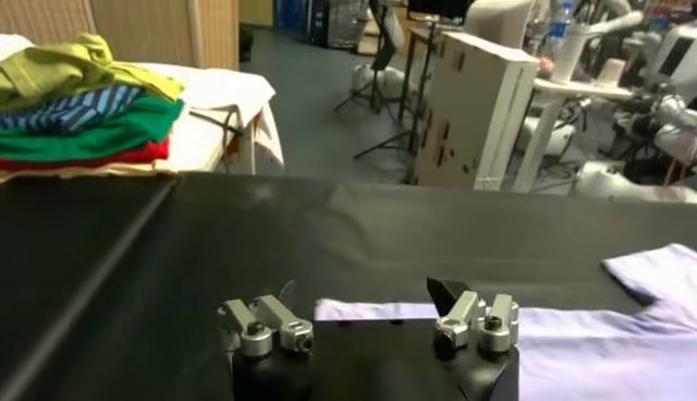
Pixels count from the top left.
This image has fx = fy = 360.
How far does the surface at (330, 152) lie from the point of view of this shot (cm)? No need to be exact. Just the number.
245
How far does the surface at (149, 354) lie from the point of view of this shot (cm)? No need to be exact. Just the number.
27
How far does the surface at (591, 220) lie from the point of view of this shot (cm)? No need to be exact. Just the number.
50
How far does the surface at (453, 172) lie from the point of view of this shot (cm)? No need to be exact. Just the number.
150
How far does the surface at (186, 43) lie from the point of view of this shot (cm)? No need to be exact. Just the number.
172
How far does the surface at (465, 73) lie from the point of view of this shot (cm)? No need to be exact. Just the number.
139
